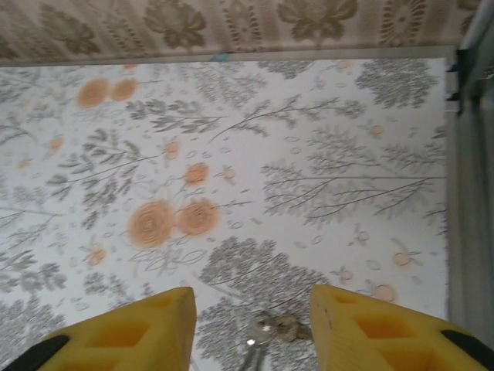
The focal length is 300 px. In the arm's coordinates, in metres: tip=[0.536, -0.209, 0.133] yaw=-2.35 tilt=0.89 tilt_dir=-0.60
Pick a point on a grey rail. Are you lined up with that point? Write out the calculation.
Grey rail: at (467, 216)
Where the gripper would land if it went straight down: (289, 312)
Gap right in the picture: about 0.118 m
Gap up in the picture: about 0.054 m
Picture right, in the arm's axes = (cos(yaw), sin(yaw)) = (cos(-2.35), sin(-2.35)) = (-0.703, -0.711)
Picture up, in the arm's axes = (-sin(yaw), cos(yaw)) = (0.711, -0.703)
Move = gap right * picture right + gap up * picture up = 0.118 * (-0.703, -0.711) + 0.054 * (0.711, -0.703) = (-0.045, -0.122) m
New position = tip + move = (0.536, -0.209) + (-0.045, -0.122) = (0.491, -0.331) m
Length of the move = sqrt((-0.045)^2 + (-0.122)^2) = 0.130 m
Lined up (within 0.02 m)? 0.130 >= 0.02, so no
